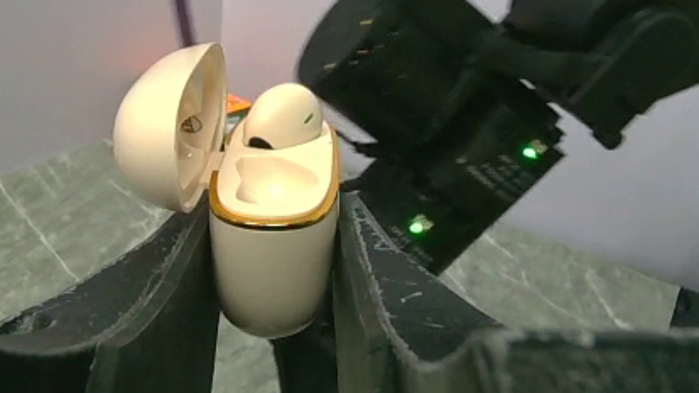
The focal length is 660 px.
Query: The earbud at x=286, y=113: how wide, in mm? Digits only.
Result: 15
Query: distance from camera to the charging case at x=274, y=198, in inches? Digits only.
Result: 4.4
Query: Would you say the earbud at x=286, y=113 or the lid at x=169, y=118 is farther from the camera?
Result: earbud
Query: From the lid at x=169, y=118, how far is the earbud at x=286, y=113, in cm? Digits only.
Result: 3.0
